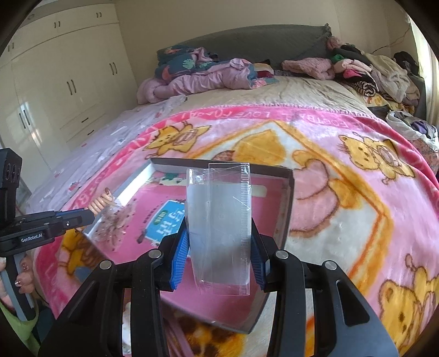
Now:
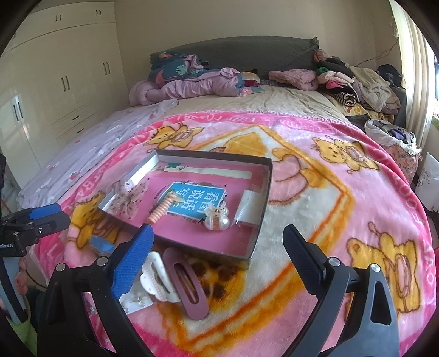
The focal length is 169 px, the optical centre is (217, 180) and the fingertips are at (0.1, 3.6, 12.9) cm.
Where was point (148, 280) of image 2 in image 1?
[128, 332]
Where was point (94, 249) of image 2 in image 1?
[78, 281]
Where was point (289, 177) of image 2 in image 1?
[315, 193]
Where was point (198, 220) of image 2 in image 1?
[192, 259]
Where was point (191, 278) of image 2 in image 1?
[177, 335]
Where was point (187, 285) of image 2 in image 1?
[172, 343]
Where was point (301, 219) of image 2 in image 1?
[330, 258]
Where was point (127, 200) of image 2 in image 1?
[113, 225]
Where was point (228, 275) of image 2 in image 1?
[223, 336]
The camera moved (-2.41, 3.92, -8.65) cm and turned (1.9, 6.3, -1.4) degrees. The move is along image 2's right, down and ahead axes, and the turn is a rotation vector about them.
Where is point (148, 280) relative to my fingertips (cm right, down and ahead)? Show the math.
Match in image 1: (128, 332)
Lens distortion: too large to triangulate
Depth by eye ≈ 17.7 cm
Right of the camera ≈ -9.0 cm
Down from the camera ≈ 12.9 cm
Offset = (right, down, depth) - fingertips = (-9.0, 12.9, 17.7) - (0.1, 3.6, 12.9) = (-9.1, 9.3, 4.8) cm
Between the fingers? no
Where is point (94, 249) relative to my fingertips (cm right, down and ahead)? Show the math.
Match in image 1: (78, 281)
Lens distortion: too large to triangulate
Depth by eye ≈ 21.6 cm
Right of the camera ≈ -21.4 cm
Down from the camera ≈ 11.9 cm
Offset = (right, down, depth) - fingertips = (-21.4, 11.9, 21.6) - (0.1, 3.6, 12.9) = (-21.5, 8.3, 8.7) cm
Between the fingers? no
